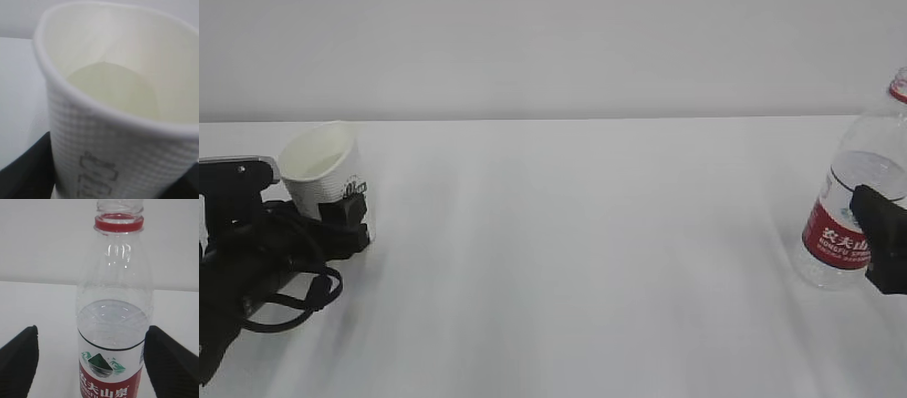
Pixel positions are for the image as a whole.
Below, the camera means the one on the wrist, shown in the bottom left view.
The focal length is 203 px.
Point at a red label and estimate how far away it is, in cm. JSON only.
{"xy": [110, 387], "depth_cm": 17.4}
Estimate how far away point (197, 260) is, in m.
0.407
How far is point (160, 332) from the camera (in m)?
0.102
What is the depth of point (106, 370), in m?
0.163
